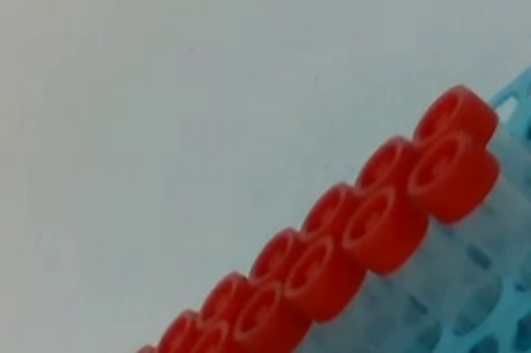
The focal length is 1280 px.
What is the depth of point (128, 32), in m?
0.578
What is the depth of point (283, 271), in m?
0.426
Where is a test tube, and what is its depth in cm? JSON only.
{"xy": [457, 183], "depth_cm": 37.9}
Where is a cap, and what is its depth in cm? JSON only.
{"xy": [387, 228], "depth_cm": 38.6}
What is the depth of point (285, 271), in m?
0.426
